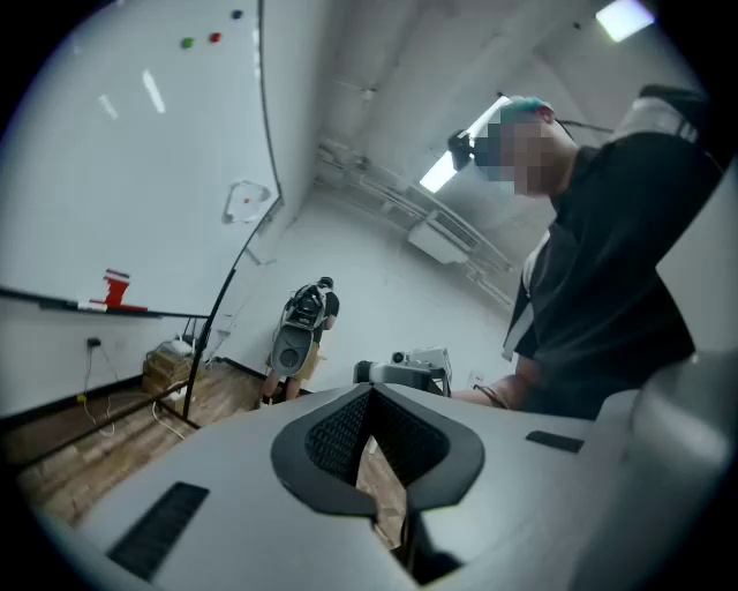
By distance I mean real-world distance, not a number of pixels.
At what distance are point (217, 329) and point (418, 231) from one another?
2.986 m

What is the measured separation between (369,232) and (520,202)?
2306mm

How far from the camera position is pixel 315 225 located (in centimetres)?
258.3

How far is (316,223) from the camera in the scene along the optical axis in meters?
2.593

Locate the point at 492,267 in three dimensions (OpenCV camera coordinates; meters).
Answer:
(2.411, -0.571, 2.943)

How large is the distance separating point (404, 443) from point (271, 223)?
2.376 meters

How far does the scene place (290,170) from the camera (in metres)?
1.612

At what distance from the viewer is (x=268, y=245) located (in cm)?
204.6

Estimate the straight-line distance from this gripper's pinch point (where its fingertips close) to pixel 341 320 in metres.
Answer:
2.372

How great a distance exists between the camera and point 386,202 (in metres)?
2.640

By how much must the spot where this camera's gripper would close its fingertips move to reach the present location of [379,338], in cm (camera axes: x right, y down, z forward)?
(15.9, 57.9, 244.2)

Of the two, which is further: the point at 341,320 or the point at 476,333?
the point at 476,333

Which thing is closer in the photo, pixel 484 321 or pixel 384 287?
pixel 384 287

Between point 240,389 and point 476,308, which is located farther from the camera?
point 476,308

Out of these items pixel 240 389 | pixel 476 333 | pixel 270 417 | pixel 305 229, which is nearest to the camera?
pixel 270 417

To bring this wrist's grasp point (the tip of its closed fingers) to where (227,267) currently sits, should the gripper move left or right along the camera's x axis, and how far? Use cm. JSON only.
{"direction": "left", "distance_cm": 81.3}

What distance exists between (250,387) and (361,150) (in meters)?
3.149

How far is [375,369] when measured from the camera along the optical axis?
16.7 cm

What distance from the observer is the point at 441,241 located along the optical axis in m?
2.600

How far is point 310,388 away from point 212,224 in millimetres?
2152

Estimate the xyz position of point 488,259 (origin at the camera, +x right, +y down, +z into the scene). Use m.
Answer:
(2.228, -0.699, 2.840)

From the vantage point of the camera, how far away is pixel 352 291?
8.451 ft

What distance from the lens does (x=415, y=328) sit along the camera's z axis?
2.780 metres

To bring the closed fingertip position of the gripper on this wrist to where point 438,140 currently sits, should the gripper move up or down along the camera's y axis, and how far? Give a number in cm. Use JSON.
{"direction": "up", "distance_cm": 175.0}

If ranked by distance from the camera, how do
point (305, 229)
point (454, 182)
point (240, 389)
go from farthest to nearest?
point (305, 229), point (454, 182), point (240, 389)

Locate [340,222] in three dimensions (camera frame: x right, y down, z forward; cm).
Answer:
(-46.5, -123.5, 273.5)

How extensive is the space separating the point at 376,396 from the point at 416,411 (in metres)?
0.032
